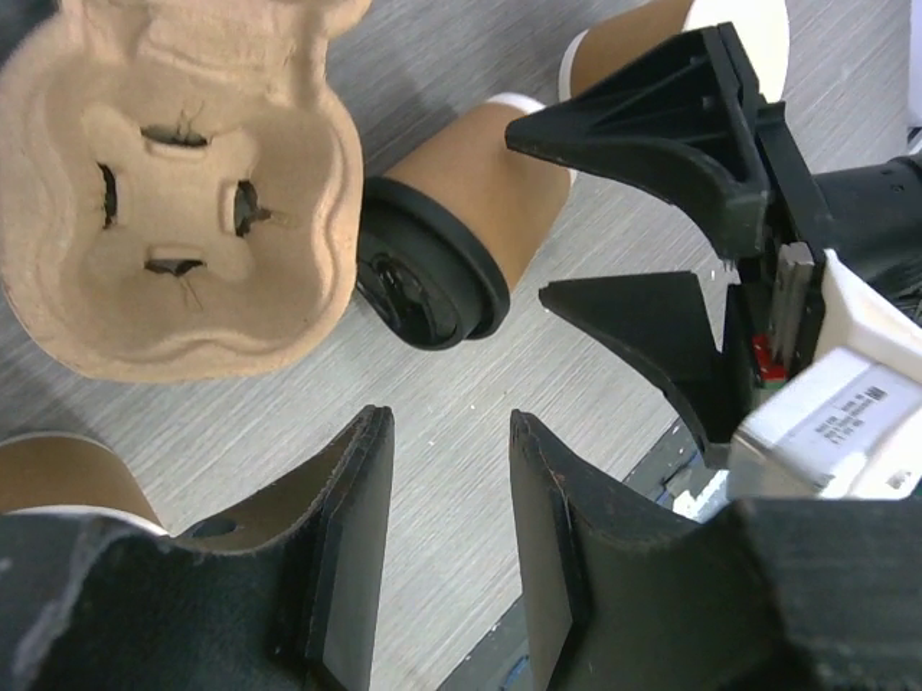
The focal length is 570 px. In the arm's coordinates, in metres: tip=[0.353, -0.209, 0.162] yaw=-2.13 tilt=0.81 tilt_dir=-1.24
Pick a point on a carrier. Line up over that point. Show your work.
Carrier: pixel (175, 189)
Where the gripper would land: (276, 313)
Gap right in the picture: about -0.043 m
Gap up in the picture: about 0.057 m
Picture right, in the arm's axes = (cos(yaw), sin(yaw)) = (cos(-2.13), sin(-2.13)) = (-0.531, -0.848)
Picture up, in the arm's axes = (-sin(yaw), cos(yaw)) = (0.848, -0.531)
Move = gap right * picture right + gap up * picture up = -0.043 * (-0.531, -0.848) + 0.057 * (0.848, -0.531) = (0.071, 0.006) m
New position = tip + move = (0.353, -0.209) + (0.071, 0.006) = (0.424, -0.203) m
Length of the move = sqrt(0.071^2 + 0.006^2) = 0.071 m
Already lined up (within 0.02 m)? 0.071 >= 0.02, so no
